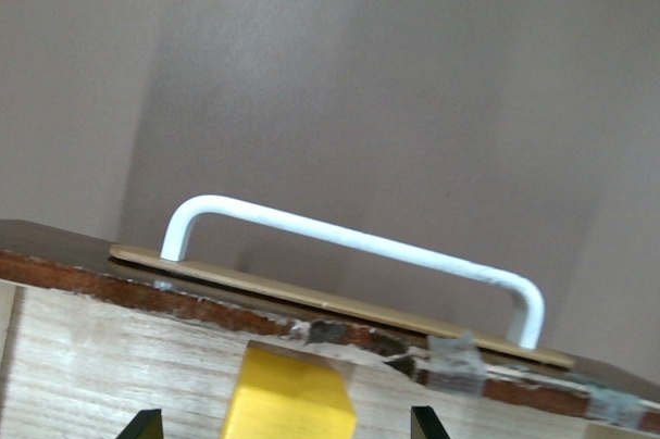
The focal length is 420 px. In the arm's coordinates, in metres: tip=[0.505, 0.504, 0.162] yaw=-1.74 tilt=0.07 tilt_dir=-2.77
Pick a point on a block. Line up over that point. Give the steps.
Block: at (282, 435)
Going straight down, the gripper lands at: (287, 415)
Error right in the image: about -0.002 m
Error up in the image: about -0.005 m
Image right, in the arm's axes = (cos(yaw), sin(yaw)) = (cos(-1.74), sin(-1.74)) = (-0.168, -0.986)
Image up, in the arm's axes = (-sin(yaw), cos(yaw)) = (0.986, -0.168)
Move = error right * image right + error up * image up = -0.002 * (-0.168, -0.986) + (-0.005) * (0.986, -0.168) = (-0.005, 0.003) m
New position = tip + move = (0.505, 0.504) + (-0.005, 0.003) = (0.500, 0.507) m
Length of the move = sqrt((-0.005)^2 + 0.003^2) = 0.006 m
Lined up to begin with (within 0.02 m)? 0.006 < 0.02, so yes
